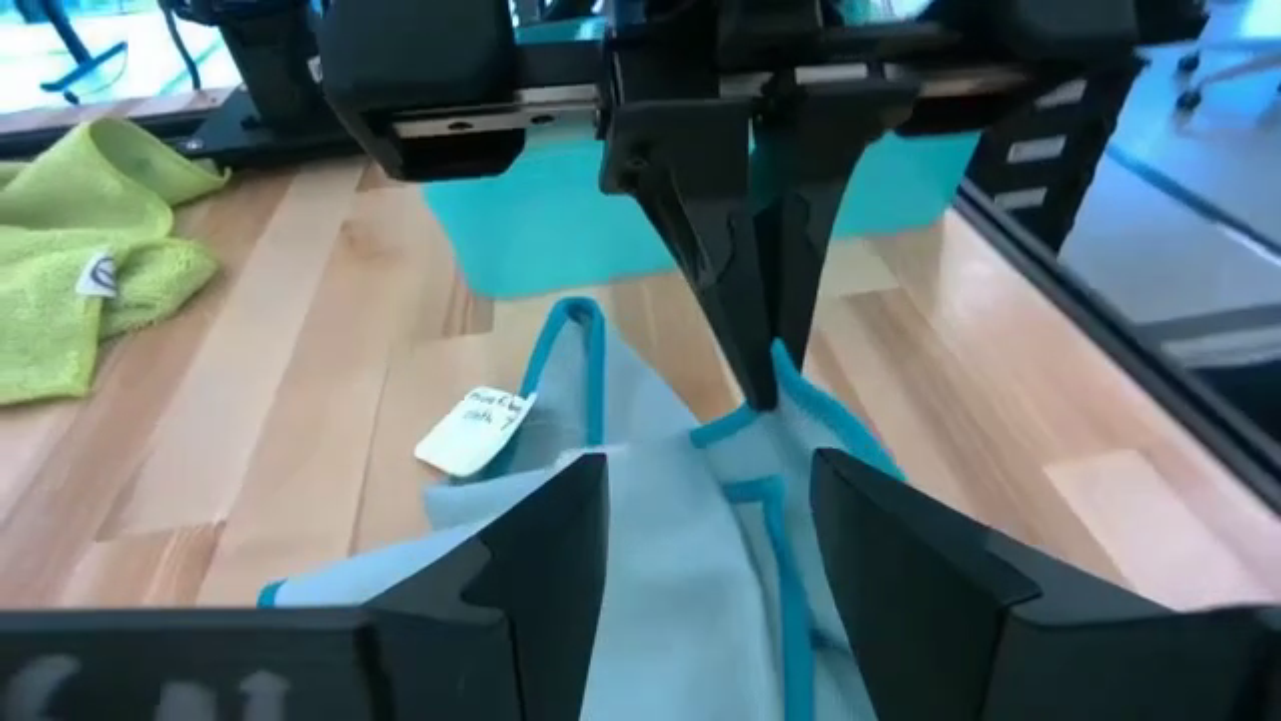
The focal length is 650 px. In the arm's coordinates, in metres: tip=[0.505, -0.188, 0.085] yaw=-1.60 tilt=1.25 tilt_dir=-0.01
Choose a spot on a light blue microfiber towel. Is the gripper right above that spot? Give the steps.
Light blue microfiber towel: pixel (723, 643)
Spot straight below the gripper: (707, 667)
Gap right in the picture: about 0.004 m
Gap up in the picture: about 0.005 m
Picture right, in the arm's axes = (cos(yaw), sin(yaw)) = (cos(-1.60), sin(-1.60)) = (-0.029, -1.000)
Picture up, in the arm's axes = (-sin(yaw), cos(yaw)) = (1.000, -0.029)
Move = gap right * picture right + gap up * picture up = 0.004 * (-0.029, -1.000) + 0.005 * (1.000, -0.029) = (0.005, -0.004) m
New position = tip + move = (0.505, -0.188) + (0.005, -0.004) = (0.510, -0.192) m
Length of the move = sqrt(0.005^2 + (-0.004)^2) = 0.006 m
Lined up (within 0.02 m)? 0.006 < 0.02, so yes
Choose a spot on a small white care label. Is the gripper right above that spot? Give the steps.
Small white care label: pixel (469, 437)
Spot straight below the gripper: (707, 667)
Gap right in the picture: about -0.079 m
Gap up in the picture: about 0.092 m
Picture right, in the arm's axes = (cos(yaw), sin(yaw)) = (cos(-1.60), sin(-1.60)) = (-0.029, -1.000)
Picture up, in the arm's axes = (-sin(yaw), cos(yaw)) = (1.000, -0.029)
Move = gap right * picture right + gap up * picture up = -0.079 * (-0.029, -1.000) + 0.092 * (1.000, -0.029) = (0.094, 0.076) m
New position = tip + move = (0.505, -0.188) + (0.094, 0.076) = (0.599, -0.112) m
Length of the move = sqrt(0.094^2 + 0.076^2) = 0.121 m
Lined up (within 0.02 m)? 0.121 >= 0.02, so no
